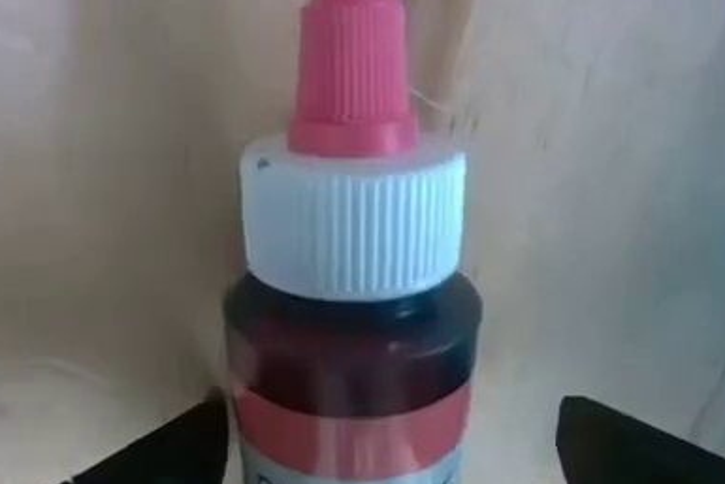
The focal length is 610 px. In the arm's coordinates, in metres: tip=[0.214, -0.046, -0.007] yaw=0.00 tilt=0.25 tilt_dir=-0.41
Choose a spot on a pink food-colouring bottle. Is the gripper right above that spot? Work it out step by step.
Pink food-colouring bottle: pixel (347, 430)
Going straight down, the gripper lands at: (407, 433)
Offset right in the image ≈ -0.016 m
Offset up in the image ≈ 0.019 m
Image right, in the arm's axes = (cos(yaw), sin(yaw)) = (cos(0.00), sin(0.00)) = (1.000, 0.000)
Image up, in the arm's axes = (-sin(yaw), cos(yaw)) = (0.000, 1.000)
Move = offset right × image right + offset up × image up = -0.016 × (1.000, 0.000) + 0.019 × (0.000, 1.000) = (-0.016, 0.019) m
New position = tip + move = (0.214, -0.046) + (-0.016, 0.019) = (0.198, -0.027) m
Length of the move = √((-0.016)² + 0.019²) = 0.025 m
Lined up (within 0.02 m)? 0.025 ≥ 0.02, so no
